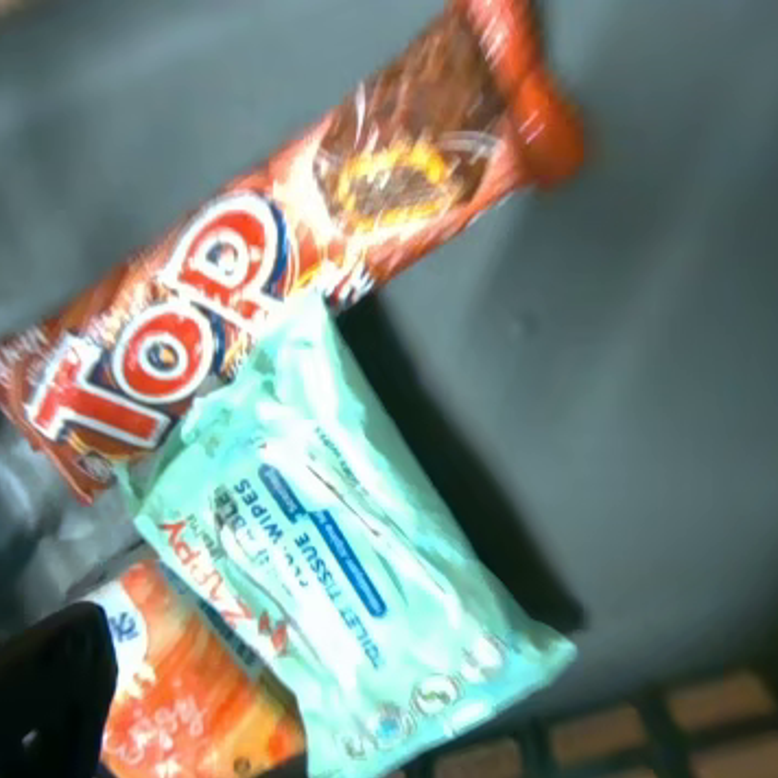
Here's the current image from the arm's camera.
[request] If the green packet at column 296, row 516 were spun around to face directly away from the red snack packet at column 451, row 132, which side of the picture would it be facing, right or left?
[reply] left
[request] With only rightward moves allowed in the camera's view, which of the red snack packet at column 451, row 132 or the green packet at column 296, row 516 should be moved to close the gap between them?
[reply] the green packet
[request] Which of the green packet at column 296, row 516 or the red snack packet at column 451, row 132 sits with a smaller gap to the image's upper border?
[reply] the red snack packet
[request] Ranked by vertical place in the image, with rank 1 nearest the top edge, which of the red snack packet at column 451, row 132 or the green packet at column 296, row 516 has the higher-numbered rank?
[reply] the green packet
